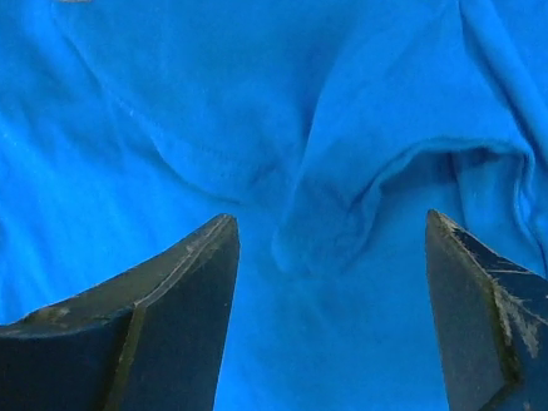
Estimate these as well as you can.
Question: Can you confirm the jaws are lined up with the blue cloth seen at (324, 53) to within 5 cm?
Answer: Yes

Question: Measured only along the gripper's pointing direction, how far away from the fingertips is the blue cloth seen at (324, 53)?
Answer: 6 cm

